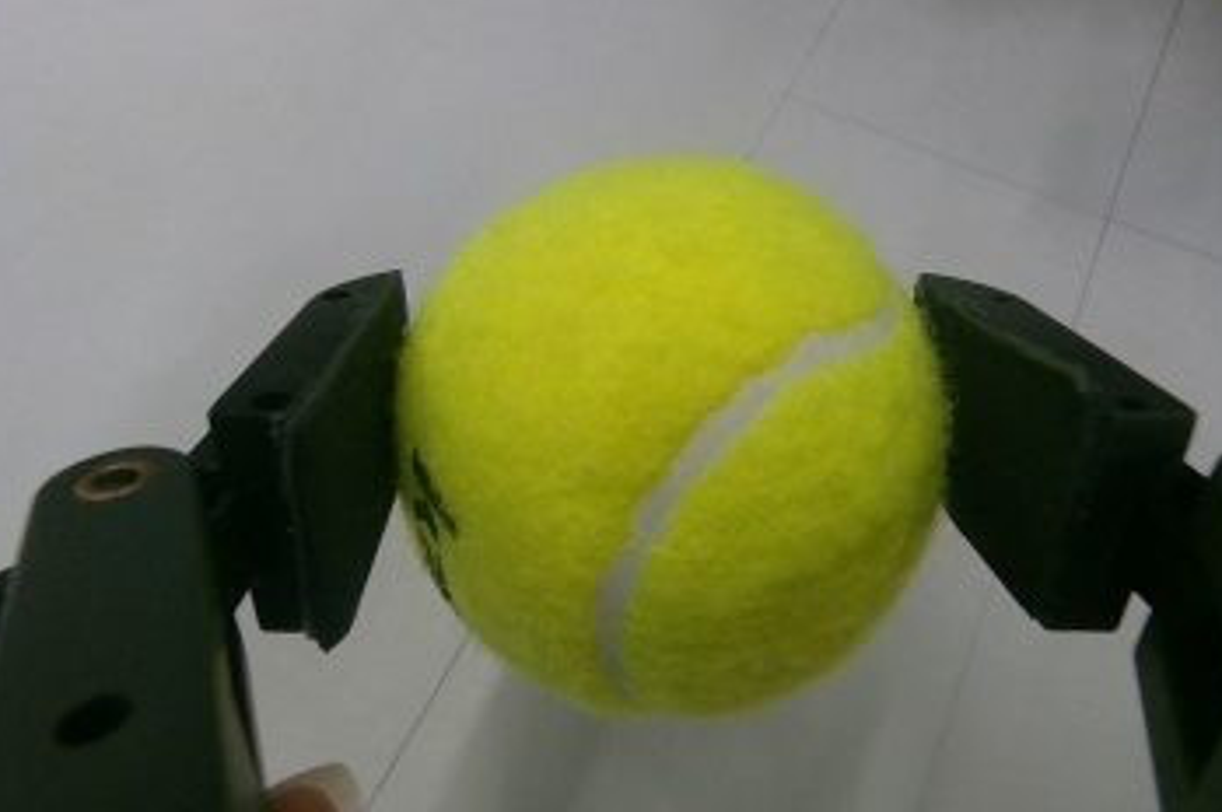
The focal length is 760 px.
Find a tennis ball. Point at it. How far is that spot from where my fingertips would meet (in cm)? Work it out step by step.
Where the fingertips would meet: at (642, 359), depth ≈ 10.8 cm
Tennis ball: at (674, 418), depth ≈ 7.2 cm
Ahead = object depth - fingertip depth = 7.2 - 10.8 = -3.6 cm
Right of the fingertips ≈ 0.1 cm
Down from the fingertips ≈ 0.7 cm
Straight-line distance = sqrt(ahead^2 + right^2 + down^2) = sqrt((-3.6)^2 + 0.1^2 + 0.7^2) = 3.7 cm
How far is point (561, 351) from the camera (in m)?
0.075
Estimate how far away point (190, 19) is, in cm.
23.7
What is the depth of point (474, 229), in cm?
20.1
